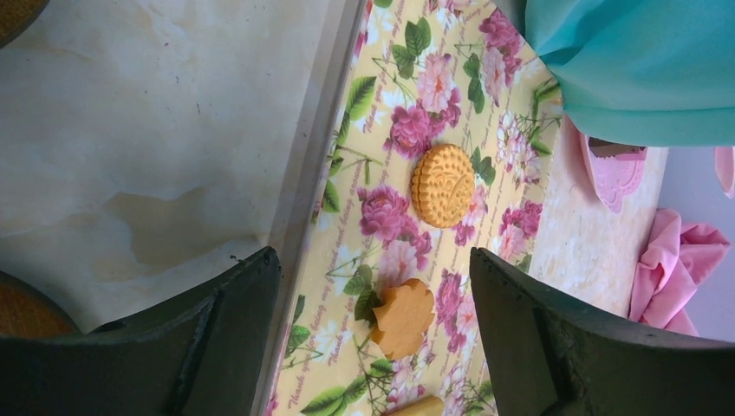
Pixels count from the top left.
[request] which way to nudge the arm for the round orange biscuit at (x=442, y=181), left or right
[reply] It's right for the round orange biscuit at (x=442, y=181).
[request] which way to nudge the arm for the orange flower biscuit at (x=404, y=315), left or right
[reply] It's right for the orange flower biscuit at (x=404, y=315).
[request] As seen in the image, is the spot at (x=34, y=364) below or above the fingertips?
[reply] The spot at (x=34, y=364) appears below the fingertips in the image.
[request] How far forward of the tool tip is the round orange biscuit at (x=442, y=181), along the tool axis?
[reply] That'd be 66 mm.
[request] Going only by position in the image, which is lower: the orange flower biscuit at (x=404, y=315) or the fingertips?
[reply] The orange flower biscuit at (x=404, y=315) is lower in the image.
